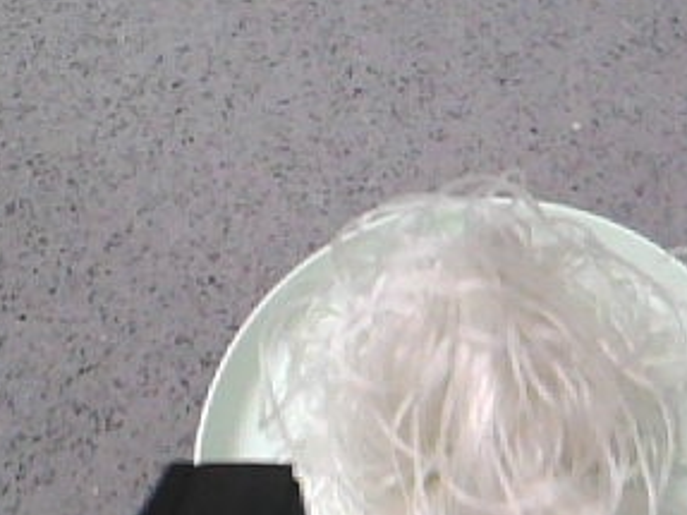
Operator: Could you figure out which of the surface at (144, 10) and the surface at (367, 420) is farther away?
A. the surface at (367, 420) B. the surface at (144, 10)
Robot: B
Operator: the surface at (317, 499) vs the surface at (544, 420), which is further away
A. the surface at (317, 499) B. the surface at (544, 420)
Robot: A
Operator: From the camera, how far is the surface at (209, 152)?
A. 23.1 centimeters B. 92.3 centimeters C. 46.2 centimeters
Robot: C
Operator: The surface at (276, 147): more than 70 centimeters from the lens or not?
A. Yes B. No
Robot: B
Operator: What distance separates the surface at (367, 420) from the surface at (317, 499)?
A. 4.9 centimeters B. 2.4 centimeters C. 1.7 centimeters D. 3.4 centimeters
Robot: A
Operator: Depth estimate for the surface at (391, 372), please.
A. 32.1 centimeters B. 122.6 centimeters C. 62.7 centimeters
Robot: A
